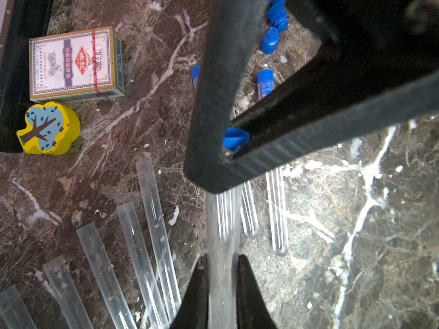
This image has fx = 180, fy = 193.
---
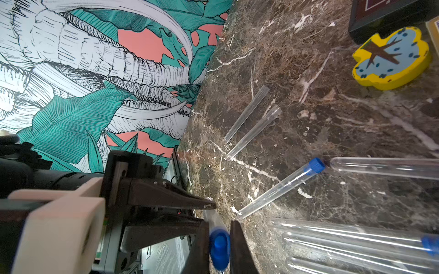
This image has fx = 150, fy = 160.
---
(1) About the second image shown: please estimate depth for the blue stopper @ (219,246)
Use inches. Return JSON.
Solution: {"value_in": 3.1}
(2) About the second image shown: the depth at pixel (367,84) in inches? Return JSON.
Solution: {"value_in": 6.3}
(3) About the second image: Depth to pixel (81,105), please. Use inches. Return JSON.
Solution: {"value_in": 21.9}
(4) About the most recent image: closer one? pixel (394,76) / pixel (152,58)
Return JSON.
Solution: {"value": "pixel (394,76)"}
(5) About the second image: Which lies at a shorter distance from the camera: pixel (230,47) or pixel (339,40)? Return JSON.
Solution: {"value": "pixel (339,40)"}
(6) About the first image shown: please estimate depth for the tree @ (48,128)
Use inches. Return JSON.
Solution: {"value_in": 7.1}
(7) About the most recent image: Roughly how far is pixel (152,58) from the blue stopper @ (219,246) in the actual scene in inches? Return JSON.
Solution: {"value_in": 25.8}
